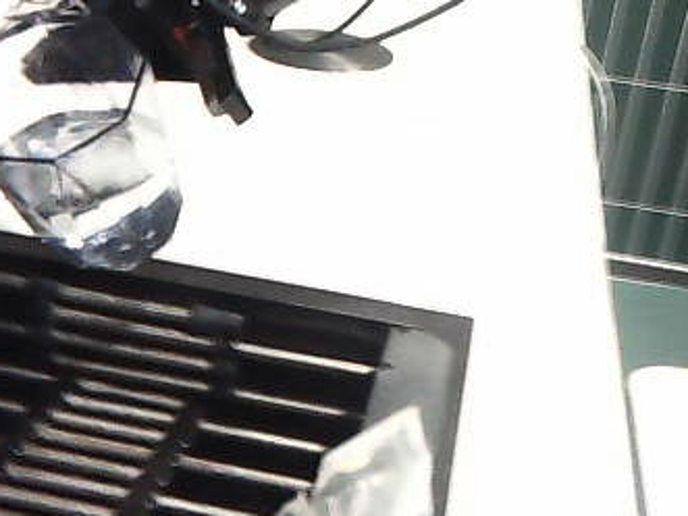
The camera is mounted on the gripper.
Find the distance between point (508, 398) and the camera. In centimeters, please. Just the number.
50.5

Which of point (140, 200) and point (283, 400) is at the greater distance from the camera?
point (283, 400)

Along the viewing direction, how far away is point (316, 11)? In centimeters, please. Just the number.
116.9

Tell me the distance from the camera to point (487, 492). In centimeters, please. Just the number.
44.1

